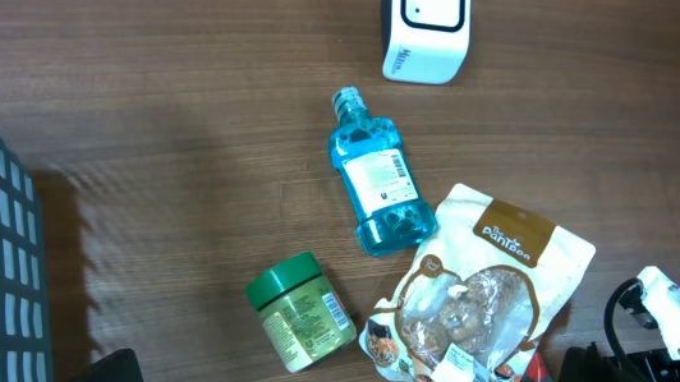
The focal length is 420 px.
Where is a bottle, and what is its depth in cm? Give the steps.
Pixel: (395, 216)
Edge pixels: (346, 87), (403, 247)
Size in the image = √((403 − 346)² + (247 − 87)²) = 170 px
Physical size ≈ 17.4 cm
Distance from the camera = focal length × physical size / size in the image = 420 × 17.4 / 170 = 43.0 cm
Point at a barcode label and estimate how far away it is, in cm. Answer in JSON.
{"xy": [339, 314], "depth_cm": 34.1}
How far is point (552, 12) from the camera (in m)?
0.569
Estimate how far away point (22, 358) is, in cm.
27.0
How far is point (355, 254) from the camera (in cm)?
41.8
